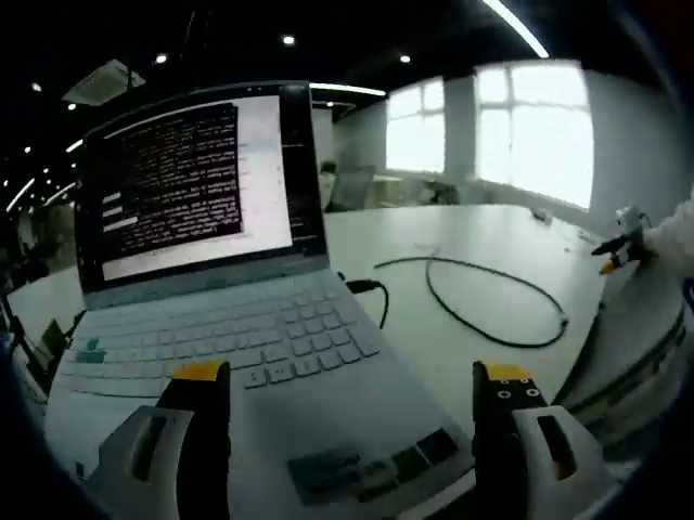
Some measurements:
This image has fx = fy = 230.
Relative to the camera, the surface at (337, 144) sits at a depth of 581.6 centimeters.
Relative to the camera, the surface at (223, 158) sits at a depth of 22.4 centimeters.
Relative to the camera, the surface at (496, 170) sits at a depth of 230.0 centimeters.
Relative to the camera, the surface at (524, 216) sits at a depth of 121.4 centimeters.
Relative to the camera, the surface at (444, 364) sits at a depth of 32.5 centimeters.
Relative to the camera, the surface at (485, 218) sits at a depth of 104.3 centimeters.
